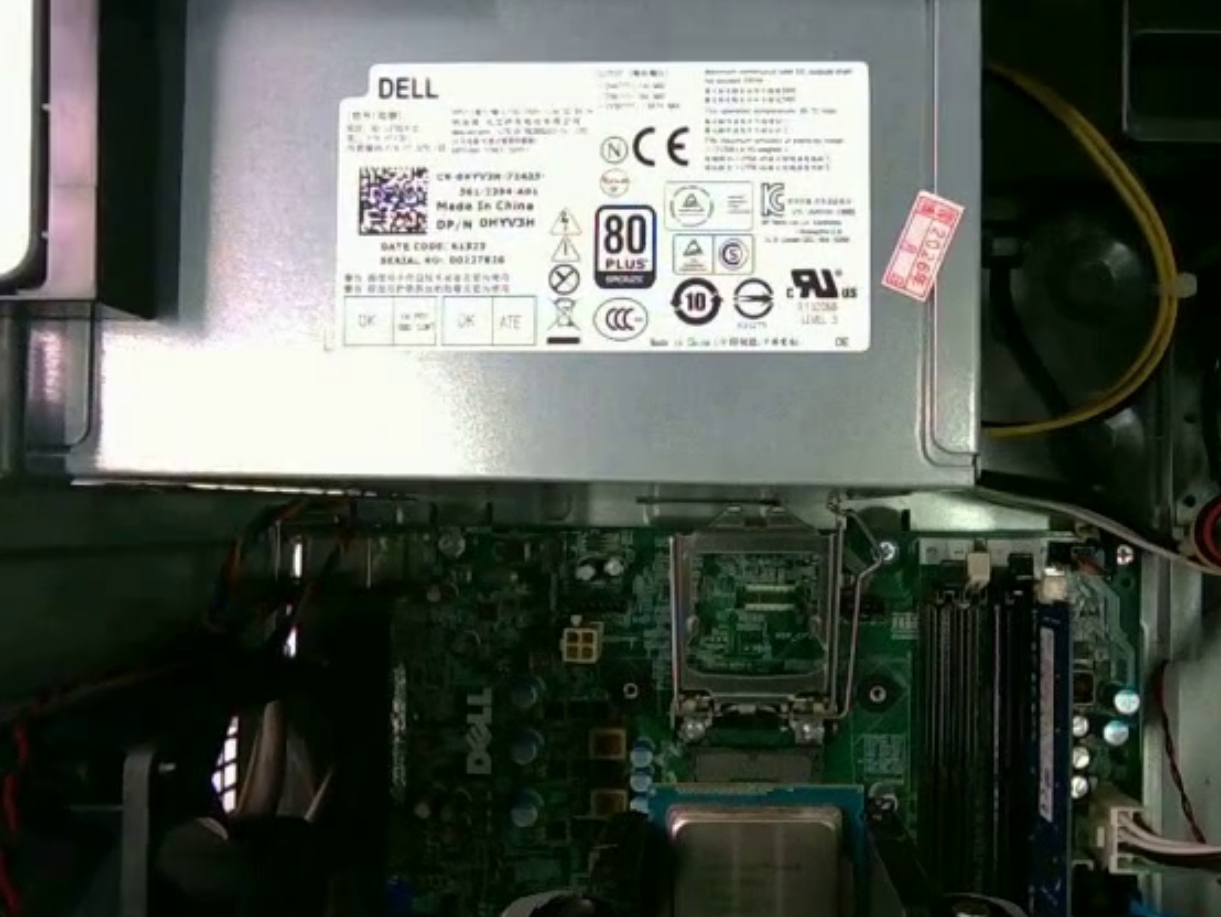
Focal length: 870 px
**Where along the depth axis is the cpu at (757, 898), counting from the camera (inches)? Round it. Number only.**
6

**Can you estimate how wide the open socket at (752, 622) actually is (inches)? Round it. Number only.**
2

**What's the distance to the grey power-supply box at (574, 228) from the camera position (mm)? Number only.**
126

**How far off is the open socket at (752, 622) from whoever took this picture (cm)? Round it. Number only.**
26

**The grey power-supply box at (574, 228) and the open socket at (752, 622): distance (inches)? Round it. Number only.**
6

